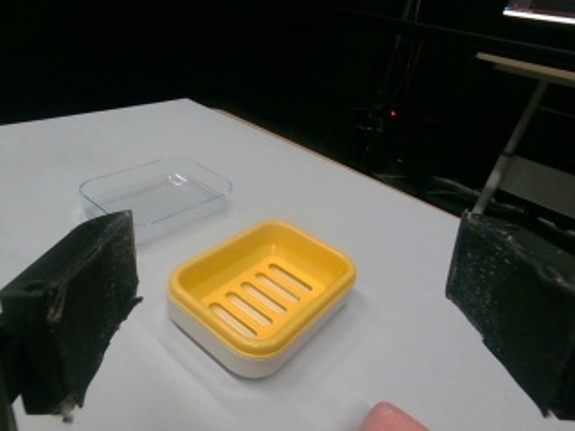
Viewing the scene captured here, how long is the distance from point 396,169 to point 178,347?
174.9 centimetres

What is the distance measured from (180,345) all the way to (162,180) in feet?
0.765

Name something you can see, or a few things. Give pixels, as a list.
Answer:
- clear plastic lid (155,194)
- pink soap bar (392,419)

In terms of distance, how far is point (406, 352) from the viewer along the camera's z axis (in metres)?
0.292

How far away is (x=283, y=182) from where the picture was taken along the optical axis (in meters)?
0.492

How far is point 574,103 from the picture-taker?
157.2 cm

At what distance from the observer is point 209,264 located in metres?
0.288

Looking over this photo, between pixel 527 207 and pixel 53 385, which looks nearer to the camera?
pixel 53 385

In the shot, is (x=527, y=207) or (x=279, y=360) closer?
(x=279, y=360)

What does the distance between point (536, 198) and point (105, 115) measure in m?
1.721

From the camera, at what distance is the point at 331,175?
53.9 centimetres

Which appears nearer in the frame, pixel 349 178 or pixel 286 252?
pixel 286 252

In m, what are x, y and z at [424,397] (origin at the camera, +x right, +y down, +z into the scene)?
(0.089, 0.119, 0.262)

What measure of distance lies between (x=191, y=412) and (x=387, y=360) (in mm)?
140

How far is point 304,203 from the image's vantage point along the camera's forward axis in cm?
45.6

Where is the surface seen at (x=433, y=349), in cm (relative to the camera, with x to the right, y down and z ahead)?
(10.8, 10.0, 30.1)

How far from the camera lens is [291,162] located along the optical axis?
0.553m

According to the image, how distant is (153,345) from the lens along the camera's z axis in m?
0.252
